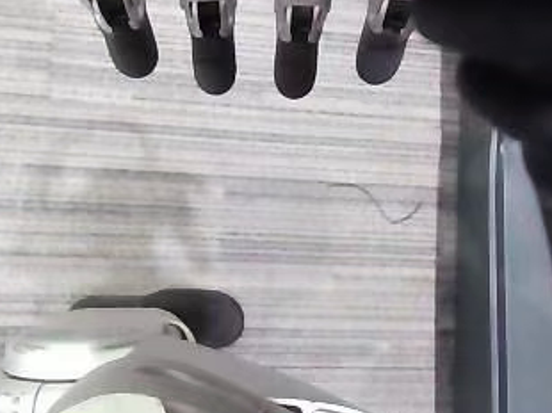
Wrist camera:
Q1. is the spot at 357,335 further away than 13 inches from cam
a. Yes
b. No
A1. a

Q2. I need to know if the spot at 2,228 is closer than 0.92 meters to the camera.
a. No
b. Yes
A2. b

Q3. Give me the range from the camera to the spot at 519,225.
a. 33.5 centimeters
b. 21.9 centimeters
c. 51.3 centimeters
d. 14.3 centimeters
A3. c

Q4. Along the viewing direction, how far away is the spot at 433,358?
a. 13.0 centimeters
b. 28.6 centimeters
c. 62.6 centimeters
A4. c

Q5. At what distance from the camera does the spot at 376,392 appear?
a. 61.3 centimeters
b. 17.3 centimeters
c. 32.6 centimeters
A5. a

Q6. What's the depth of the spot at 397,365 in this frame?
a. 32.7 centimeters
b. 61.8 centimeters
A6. b

